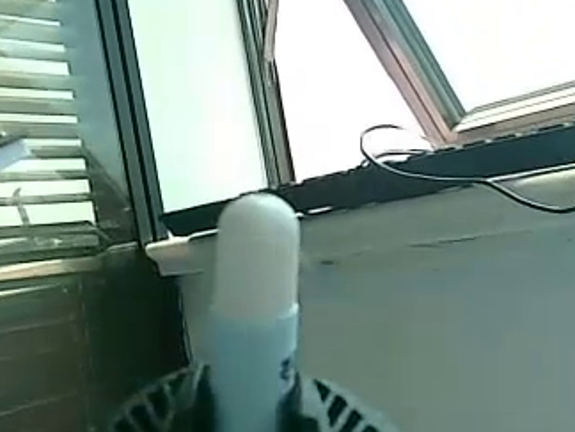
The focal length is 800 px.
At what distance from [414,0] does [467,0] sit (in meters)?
0.077

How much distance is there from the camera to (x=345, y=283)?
0.610 metres

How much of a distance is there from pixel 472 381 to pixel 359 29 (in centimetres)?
61.0

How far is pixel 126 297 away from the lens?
0.797m

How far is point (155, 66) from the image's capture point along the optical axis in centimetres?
84.3

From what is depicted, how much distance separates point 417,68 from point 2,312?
1.960ft

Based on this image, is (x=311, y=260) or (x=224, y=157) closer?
(x=311, y=260)

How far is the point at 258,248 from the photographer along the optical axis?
117 mm

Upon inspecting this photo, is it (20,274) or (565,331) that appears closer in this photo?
(565,331)

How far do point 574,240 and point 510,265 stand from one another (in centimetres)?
4.7

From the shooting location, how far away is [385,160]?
0.518 meters

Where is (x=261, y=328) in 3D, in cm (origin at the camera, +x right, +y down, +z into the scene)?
(-0.4, 1.6, 11.7)

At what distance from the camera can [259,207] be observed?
118mm

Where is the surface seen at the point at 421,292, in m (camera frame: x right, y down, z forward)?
(0.093, 0.053, 0.554)

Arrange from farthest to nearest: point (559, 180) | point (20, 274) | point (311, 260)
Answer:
point (20, 274)
point (311, 260)
point (559, 180)

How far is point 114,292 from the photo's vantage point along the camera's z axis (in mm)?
791

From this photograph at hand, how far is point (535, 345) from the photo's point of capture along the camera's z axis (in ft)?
1.610

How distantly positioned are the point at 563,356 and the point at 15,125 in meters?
0.538

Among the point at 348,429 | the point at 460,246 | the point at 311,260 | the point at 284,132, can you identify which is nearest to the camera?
the point at 348,429

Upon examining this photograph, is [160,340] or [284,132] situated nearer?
[160,340]

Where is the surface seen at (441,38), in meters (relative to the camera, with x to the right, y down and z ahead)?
(0.196, -0.226, 1.024)

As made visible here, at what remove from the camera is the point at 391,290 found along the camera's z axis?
575 millimetres

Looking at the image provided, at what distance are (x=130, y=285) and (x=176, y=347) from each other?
0.078 metres
